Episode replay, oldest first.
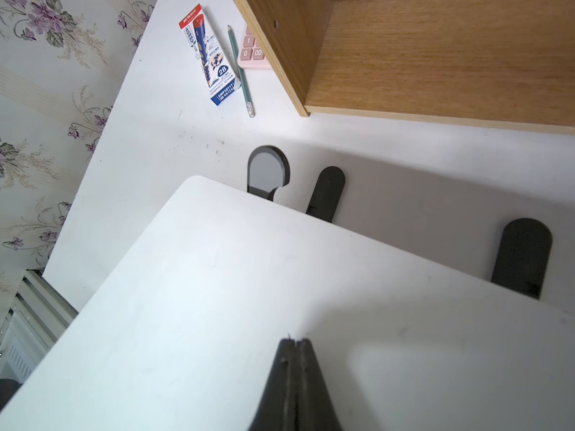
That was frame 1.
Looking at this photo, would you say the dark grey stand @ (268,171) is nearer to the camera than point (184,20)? Yes
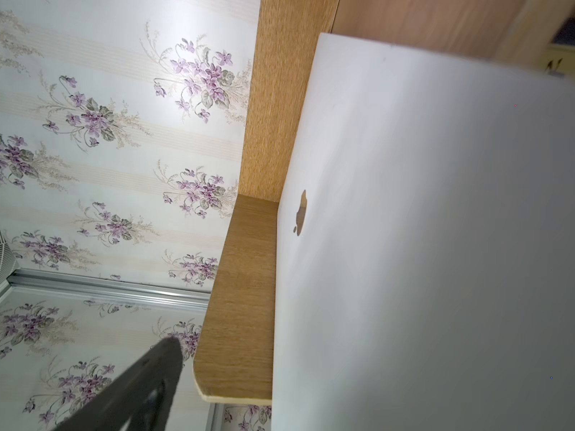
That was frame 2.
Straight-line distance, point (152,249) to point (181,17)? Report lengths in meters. approx 0.488m
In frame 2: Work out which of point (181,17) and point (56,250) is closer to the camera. It's point (181,17).
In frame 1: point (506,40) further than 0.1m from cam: Yes
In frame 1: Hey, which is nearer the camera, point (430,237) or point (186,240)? Point (186,240) is closest.
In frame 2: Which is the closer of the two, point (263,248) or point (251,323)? The closer one is point (251,323).
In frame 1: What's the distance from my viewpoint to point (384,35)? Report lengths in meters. It's 0.251m away.
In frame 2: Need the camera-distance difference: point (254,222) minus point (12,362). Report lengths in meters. About -0.216m.
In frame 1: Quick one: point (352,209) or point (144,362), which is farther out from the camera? That's point (352,209).
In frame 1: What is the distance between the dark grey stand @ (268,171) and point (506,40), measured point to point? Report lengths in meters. approx 0.237m
